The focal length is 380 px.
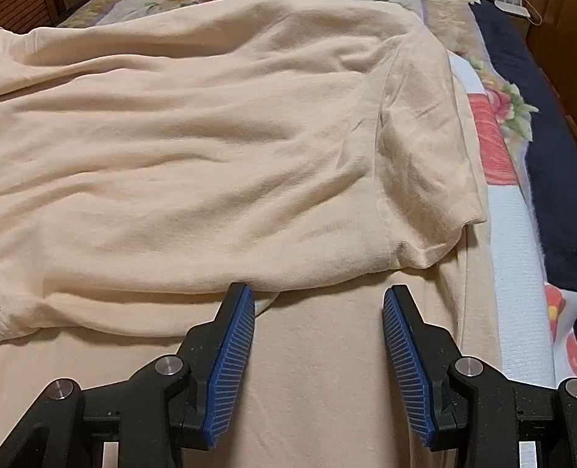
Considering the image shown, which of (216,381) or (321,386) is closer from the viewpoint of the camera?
(216,381)

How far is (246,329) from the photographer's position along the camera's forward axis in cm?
11.1

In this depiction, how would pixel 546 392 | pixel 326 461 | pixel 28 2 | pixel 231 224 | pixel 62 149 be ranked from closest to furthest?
pixel 546 392 → pixel 326 461 → pixel 231 224 → pixel 62 149 → pixel 28 2

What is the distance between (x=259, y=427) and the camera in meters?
0.104

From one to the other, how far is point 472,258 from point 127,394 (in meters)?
0.115

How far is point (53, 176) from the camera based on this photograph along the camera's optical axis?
162mm

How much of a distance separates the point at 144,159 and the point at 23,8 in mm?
1284

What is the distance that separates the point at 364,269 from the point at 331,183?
0.036 m

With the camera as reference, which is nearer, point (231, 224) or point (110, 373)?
point (110, 373)

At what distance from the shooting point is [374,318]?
12.1cm

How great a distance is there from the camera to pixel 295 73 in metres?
0.190

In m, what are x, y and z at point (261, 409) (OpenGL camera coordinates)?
(-0.009, -0.053, -0.108)

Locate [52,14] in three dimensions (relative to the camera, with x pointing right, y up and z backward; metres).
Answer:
(-0.873, 0.748, -1.020)

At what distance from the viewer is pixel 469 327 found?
0.112m

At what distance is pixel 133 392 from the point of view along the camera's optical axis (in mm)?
70

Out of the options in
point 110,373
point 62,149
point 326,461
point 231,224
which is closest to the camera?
point 326,461

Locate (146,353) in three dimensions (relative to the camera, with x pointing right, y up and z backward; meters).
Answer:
(-0.049, -0.042, -0.123)

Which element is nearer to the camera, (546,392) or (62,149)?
(546,392)

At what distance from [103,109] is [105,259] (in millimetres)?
98

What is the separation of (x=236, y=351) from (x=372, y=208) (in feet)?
0.238

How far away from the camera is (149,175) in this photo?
16.1 centimetres

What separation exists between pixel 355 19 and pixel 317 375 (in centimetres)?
18.8

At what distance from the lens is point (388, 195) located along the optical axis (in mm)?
140
